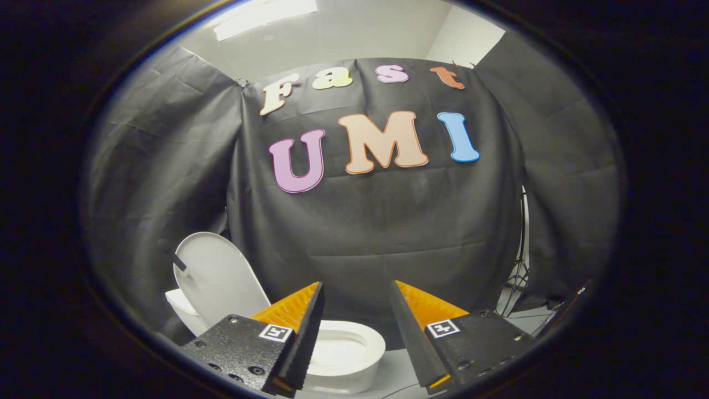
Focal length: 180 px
point (427,170) depth from viewpoint (meters) = 0.69
point (358,152) depth value (meters) = 0.72
measured depth of point (319,174) (meters) = 0.73
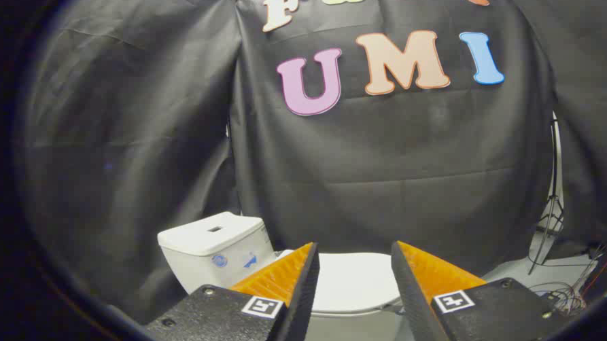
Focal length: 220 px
the white toilet lid located at (354,285) depth from viewpoint (meters) = 0.49
the black cloth wall located at (393,168) depth value (meters) = 0.75
measured depth of the tank located at (215,246) (meters) = 0.48
